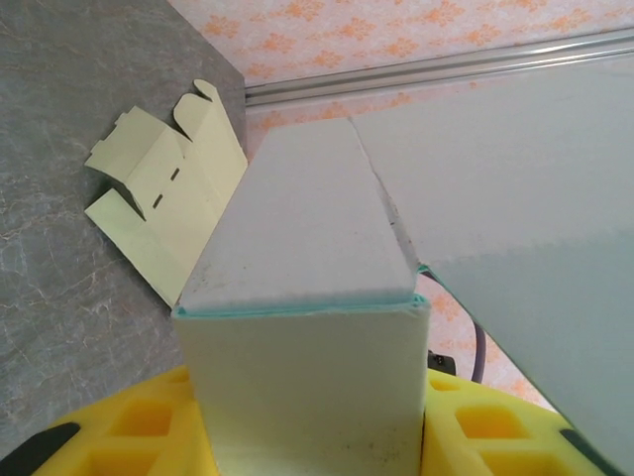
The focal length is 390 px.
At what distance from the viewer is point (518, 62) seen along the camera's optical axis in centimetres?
64.7

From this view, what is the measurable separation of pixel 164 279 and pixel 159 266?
1.8 centimetres

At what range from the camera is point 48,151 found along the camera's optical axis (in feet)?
1.051

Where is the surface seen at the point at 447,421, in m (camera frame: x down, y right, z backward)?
(0.030, 0.022, -0.064)

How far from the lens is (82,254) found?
350mm

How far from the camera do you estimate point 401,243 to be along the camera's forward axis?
0.220ft

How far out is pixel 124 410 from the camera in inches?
2.62

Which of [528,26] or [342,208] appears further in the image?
[528,26]

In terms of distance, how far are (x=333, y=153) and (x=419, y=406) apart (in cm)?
7.3

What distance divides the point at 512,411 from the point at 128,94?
1.511 ft

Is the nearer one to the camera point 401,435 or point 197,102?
point 401,435

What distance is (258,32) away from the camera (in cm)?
58.0

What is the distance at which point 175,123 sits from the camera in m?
0.498

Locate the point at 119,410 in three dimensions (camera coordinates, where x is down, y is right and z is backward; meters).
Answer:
(0.030, -0.033, -0.067)

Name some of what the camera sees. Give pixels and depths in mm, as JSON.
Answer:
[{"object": "box", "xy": [297, 238], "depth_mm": 71}]

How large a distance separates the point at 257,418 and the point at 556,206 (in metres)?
0.068

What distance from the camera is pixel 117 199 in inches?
14.71

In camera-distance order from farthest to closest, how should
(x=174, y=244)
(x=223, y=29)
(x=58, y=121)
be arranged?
1. (x=223, y=29)
2. (x=174, y=244)
3. (x=58, y=121)
